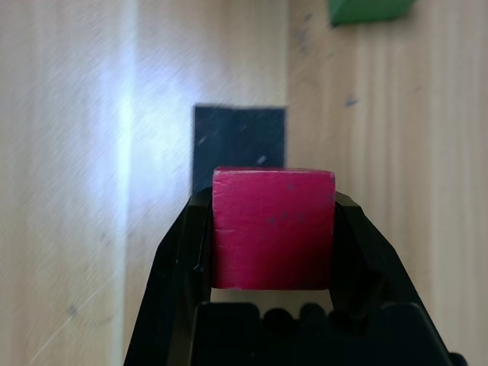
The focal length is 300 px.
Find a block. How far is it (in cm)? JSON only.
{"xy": [272, 227], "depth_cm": 9.8}
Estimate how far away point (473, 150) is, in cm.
15.9
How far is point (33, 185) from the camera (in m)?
0.148
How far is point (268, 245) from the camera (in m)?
0.098
